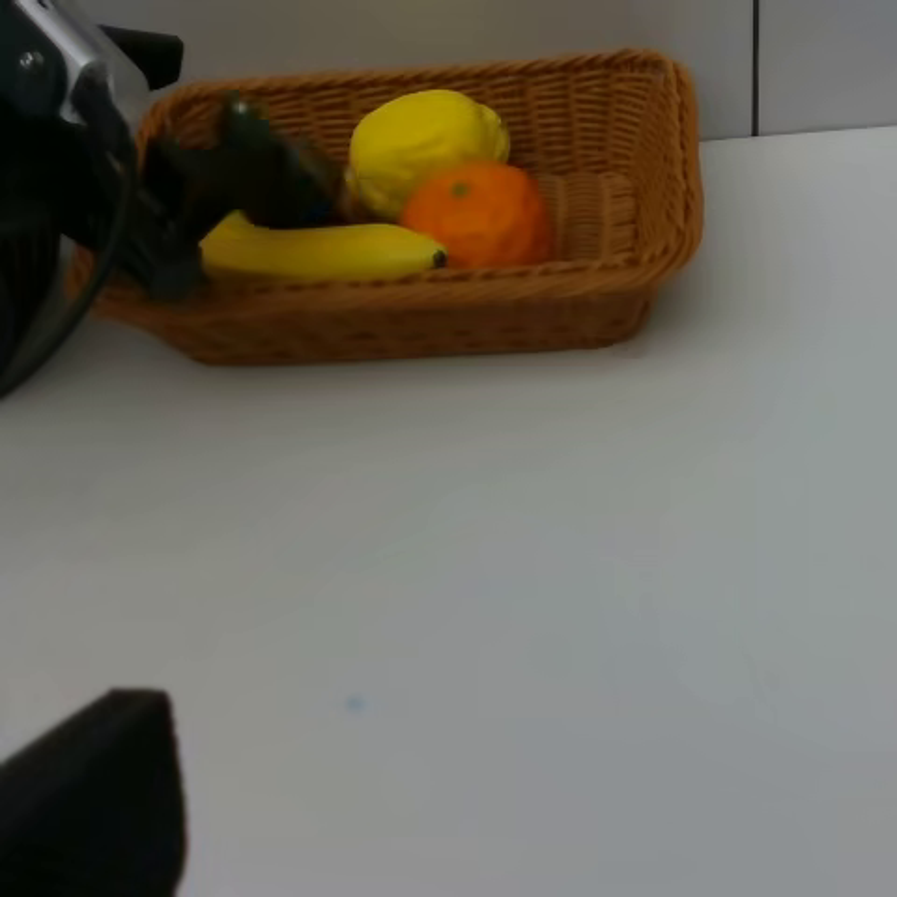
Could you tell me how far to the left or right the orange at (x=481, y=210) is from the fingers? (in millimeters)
left by 57
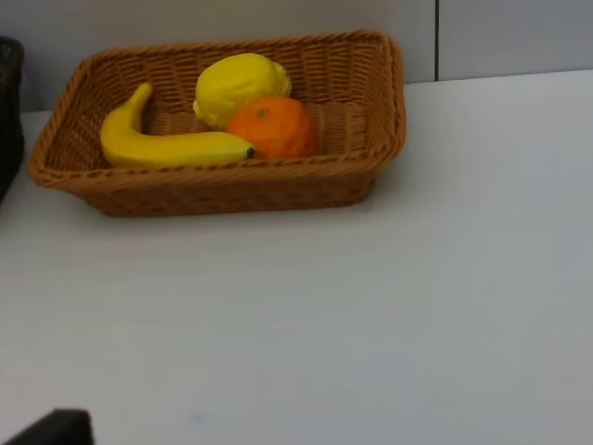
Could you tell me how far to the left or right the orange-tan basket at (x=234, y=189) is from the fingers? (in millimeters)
left by 89
